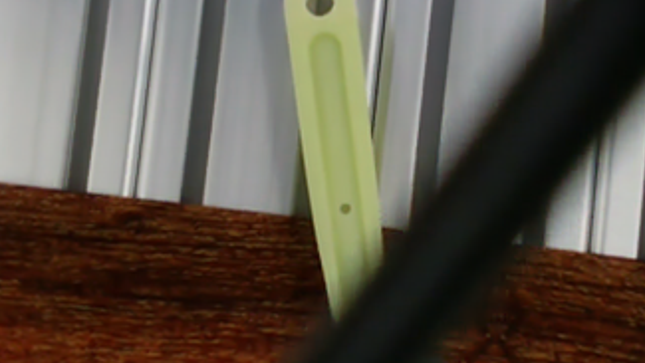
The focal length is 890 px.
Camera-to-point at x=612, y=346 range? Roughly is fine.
About 30 centimeters.

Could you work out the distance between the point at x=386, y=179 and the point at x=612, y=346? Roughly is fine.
About 10 centimeters.

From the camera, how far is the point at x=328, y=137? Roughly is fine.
About 30 centimeters.

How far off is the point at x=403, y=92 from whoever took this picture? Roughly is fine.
About 31 centimeters.

